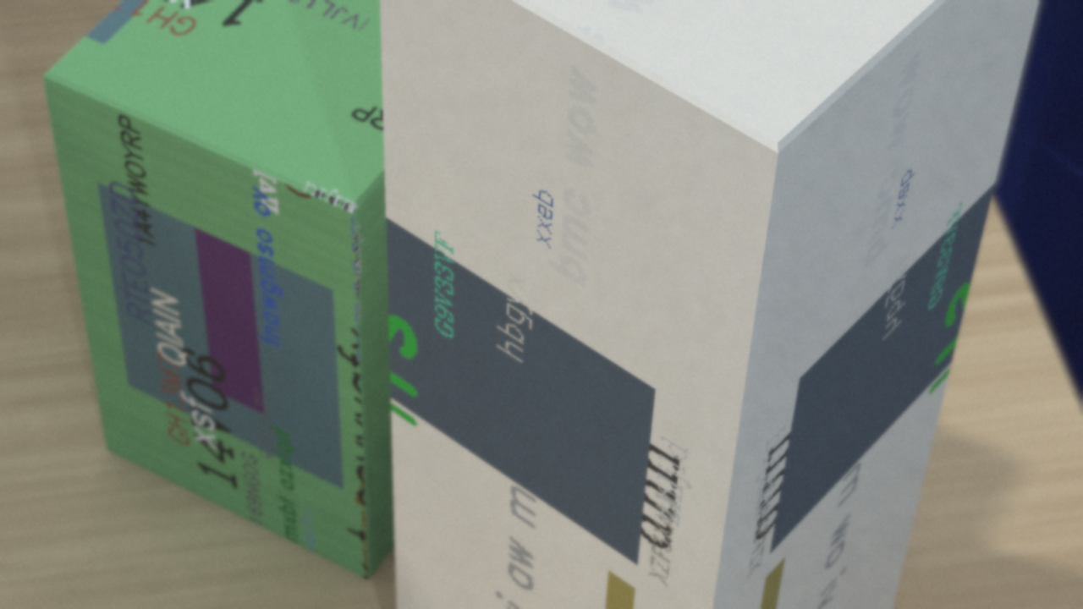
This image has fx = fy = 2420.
What is the distance between pixel (433, 287) and the box at (239, 256), measured point to point?
6.6cm
Estimate depth: the box at (239, 256).
44.3cm
Figure out the depth difference between pixel (78, 214) and the closer pixel (442, 112)
10.3cm
Pixel (973, 211) — depth?
39.4cm
how far past pixel (433, 287) is pixel (361, 22), depth-wise
5.8cm
How far away from the viewer does pixel (928, 493) sit?
51.8cm
the depth at pixel (833, 481)?
40.8cm
